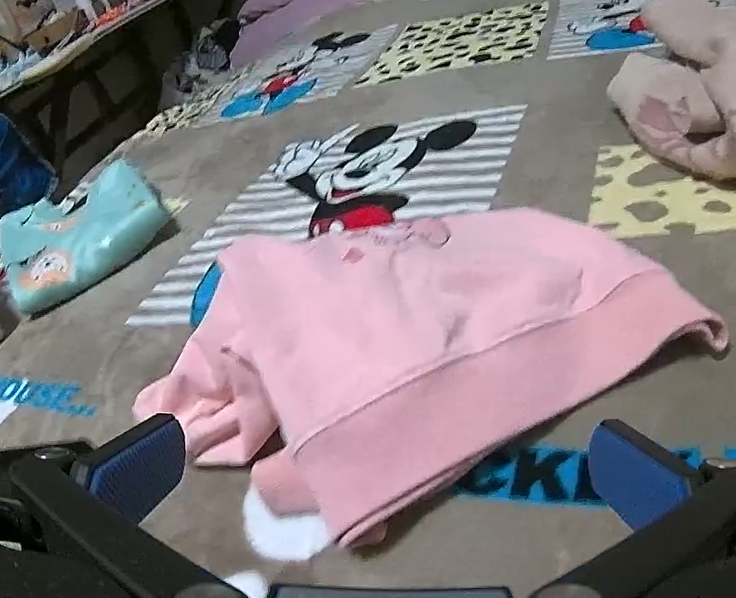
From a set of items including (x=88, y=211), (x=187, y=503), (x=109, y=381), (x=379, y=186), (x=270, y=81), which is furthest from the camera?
(x=270, y=81)

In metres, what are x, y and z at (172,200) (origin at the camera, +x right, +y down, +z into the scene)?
(-0.239, -0.119, 0.724)

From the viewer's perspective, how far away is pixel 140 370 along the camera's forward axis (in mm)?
455

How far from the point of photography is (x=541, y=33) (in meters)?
0.773

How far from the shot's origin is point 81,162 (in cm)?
191.7

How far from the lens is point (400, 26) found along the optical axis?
3.443 feet

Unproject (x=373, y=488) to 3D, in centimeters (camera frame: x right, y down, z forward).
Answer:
(0.2, 8.7, 27.4)

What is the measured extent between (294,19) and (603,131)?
1201 millimetres

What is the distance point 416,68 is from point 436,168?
345 millimetres

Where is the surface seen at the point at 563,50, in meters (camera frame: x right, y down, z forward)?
(0.241, -0.307, 0.696)

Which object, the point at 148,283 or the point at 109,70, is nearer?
the point at 148,283

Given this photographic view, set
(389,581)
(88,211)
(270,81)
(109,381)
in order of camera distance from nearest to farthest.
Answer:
(389,581) < (109,381) < (88,211) < (270,81)

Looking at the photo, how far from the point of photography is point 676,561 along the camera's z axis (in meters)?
0.061

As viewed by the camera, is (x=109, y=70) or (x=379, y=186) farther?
(x=109, y=70)

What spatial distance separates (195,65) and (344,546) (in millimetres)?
1805

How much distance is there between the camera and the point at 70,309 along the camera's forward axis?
0.583 metres

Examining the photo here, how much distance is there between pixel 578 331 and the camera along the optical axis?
311 mm

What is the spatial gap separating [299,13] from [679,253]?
1381mm

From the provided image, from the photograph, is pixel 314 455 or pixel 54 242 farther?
pixel 54 242

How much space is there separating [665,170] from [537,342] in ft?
0.749

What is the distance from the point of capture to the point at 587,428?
0.954 ft

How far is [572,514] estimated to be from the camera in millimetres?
258

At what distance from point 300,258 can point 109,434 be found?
202mm
